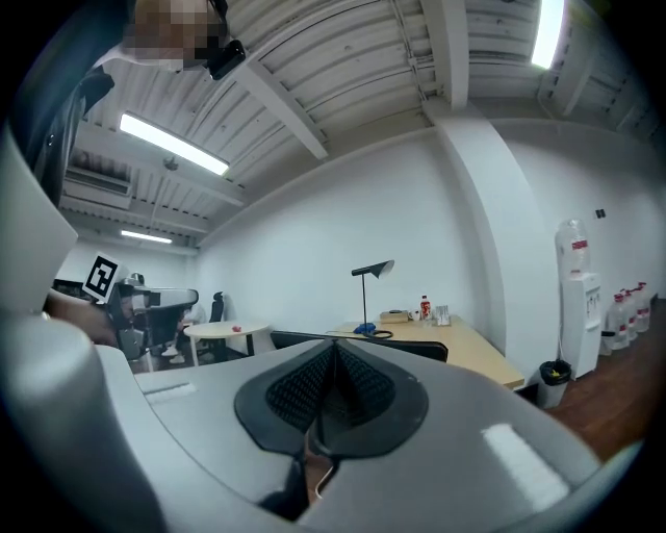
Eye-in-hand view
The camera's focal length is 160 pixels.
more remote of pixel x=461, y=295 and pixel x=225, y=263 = pixel x=225, y=263
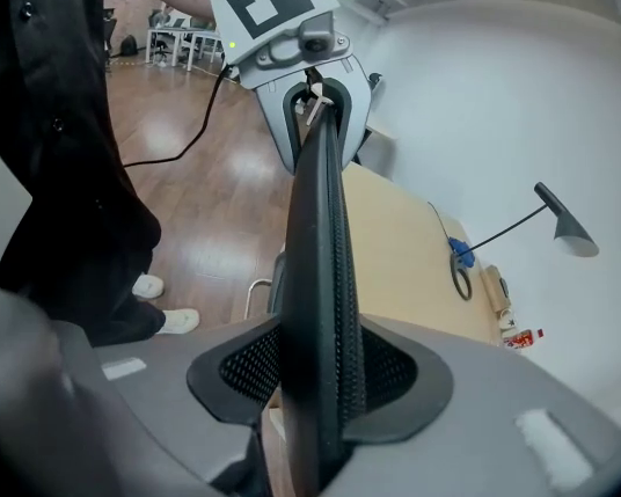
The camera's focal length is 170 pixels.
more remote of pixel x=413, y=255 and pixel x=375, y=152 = pixel x=375, y=152
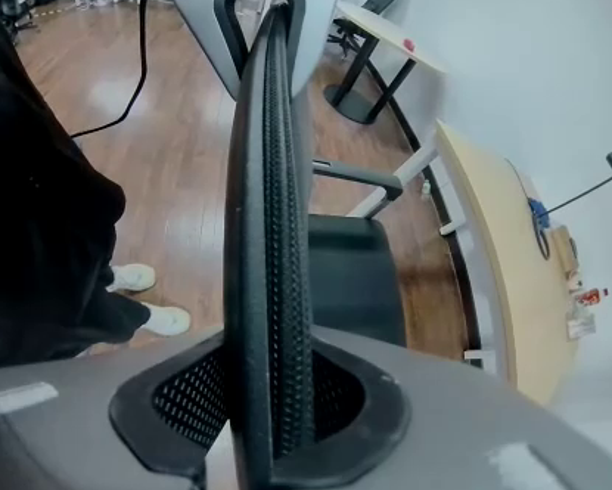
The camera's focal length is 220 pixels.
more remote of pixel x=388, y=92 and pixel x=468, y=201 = pixel x=388, y=92
